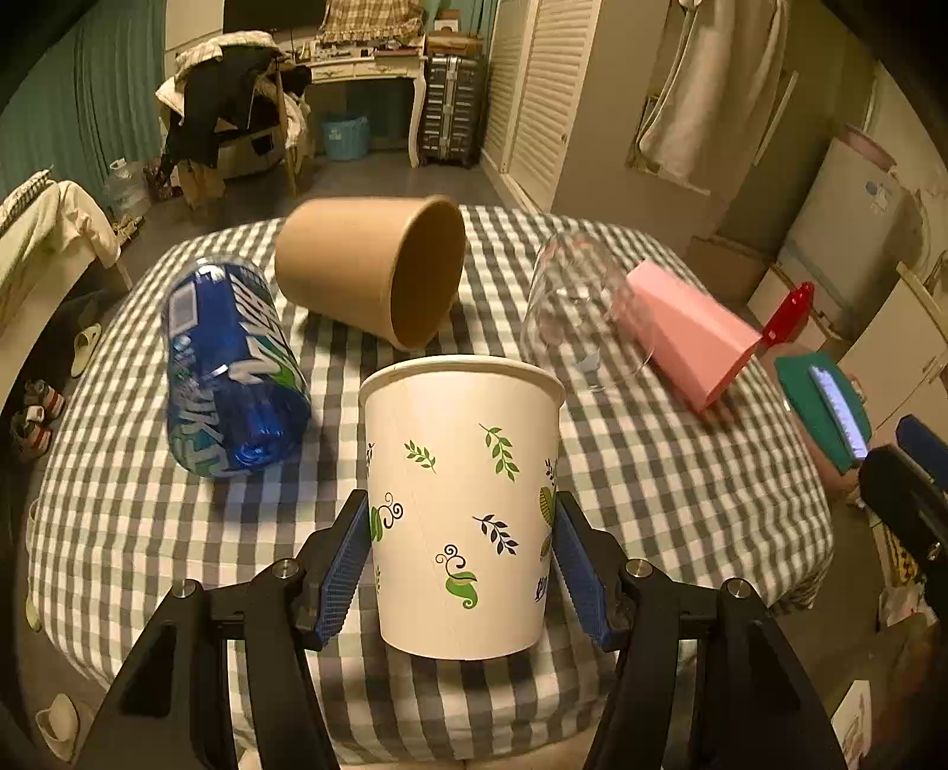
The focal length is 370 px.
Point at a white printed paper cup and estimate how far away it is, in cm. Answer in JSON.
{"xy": [462, 434], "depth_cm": 8.7}
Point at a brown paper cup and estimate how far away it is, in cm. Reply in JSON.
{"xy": [380, 266], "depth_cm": 15.0}
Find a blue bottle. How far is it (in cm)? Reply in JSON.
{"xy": [238, 394], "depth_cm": 11.6}
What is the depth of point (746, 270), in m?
1.226
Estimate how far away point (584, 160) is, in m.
0.852
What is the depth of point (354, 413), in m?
0.182
